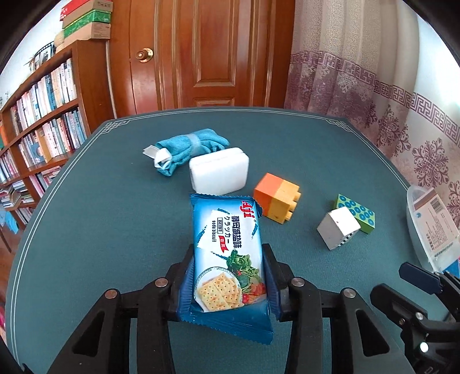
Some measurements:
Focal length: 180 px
**If every pixel's x is replaced by image width minus x, does the green studded block seen at x=364, y=216 then sit to the right or left of the blue soda biscuit packet seen at x=227, y=283?
(A) left (B) right**
A

**Reading the image from left to right, which do you come to first, the green studded block seen at x=364, y=216 or the blue soda biscuit packet seen at x=227, y=283?
(A) the green studded block (B) the blue soda biscuit packet**
B

